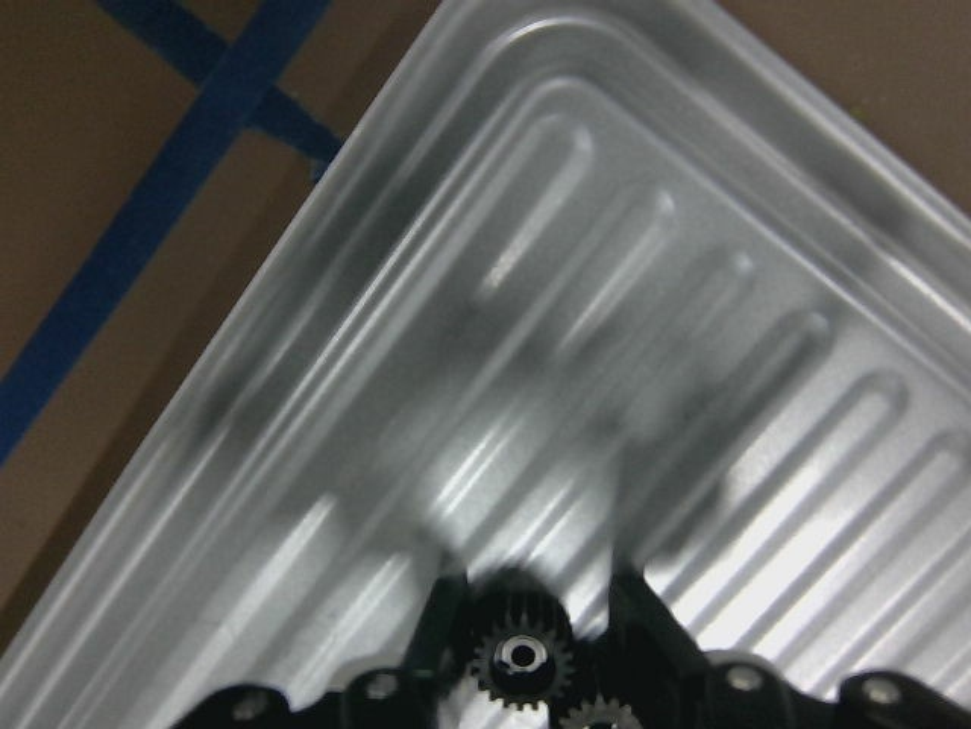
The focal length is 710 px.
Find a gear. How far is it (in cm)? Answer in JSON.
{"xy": [521, 661], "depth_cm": 14.0}
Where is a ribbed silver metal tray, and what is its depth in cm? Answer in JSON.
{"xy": [604, 295], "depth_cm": 13.7}
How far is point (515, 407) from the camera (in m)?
0.142
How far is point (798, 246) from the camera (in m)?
0.135
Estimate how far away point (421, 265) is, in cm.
13.7
